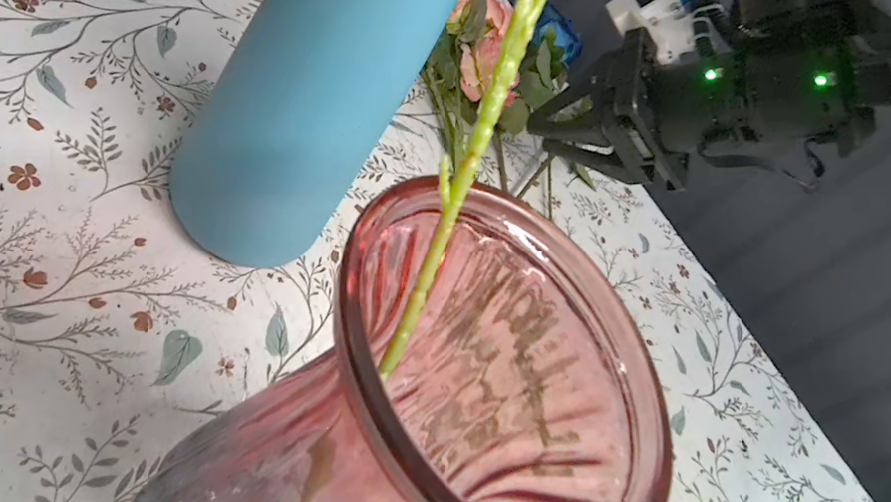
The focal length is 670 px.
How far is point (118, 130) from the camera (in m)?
0.420
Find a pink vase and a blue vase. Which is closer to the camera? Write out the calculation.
Pink vase: at (504, 450), depth ≈ 19.7 cm
Blue vase: at (311, 89), depth ≈ 31.8 cm
Comparison: 19.7 < 31.8
Closer: pink vase
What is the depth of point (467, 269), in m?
0.202
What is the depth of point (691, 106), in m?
0.417
